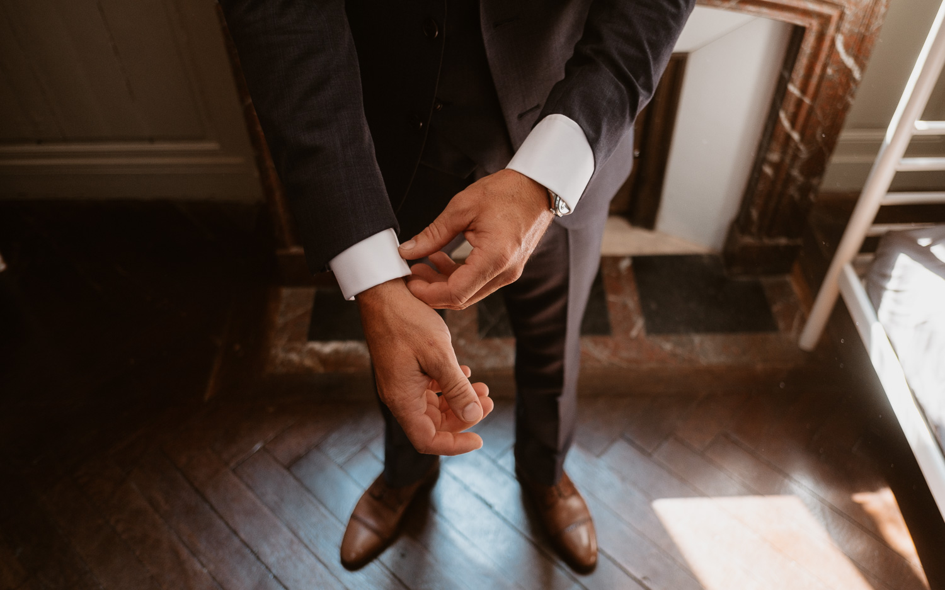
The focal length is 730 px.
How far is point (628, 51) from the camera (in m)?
0.742
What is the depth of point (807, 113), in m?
1.308
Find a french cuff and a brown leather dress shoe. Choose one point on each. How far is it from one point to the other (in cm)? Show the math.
French cuff: at (557, 158), depth ≈ 71.4 cm
Brown leather dress shoe: at (378, 518), depth ≈ 118.1 cm
Gap in the image plane ≈ 54.8 cm
Depth gap = 118.1 − 71.4 = 46.7 cm
Total distance = √(gap in the image plane² + depth gap²) = √(54.8² + 46.7²) = 72.0 cm
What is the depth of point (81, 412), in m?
1.391
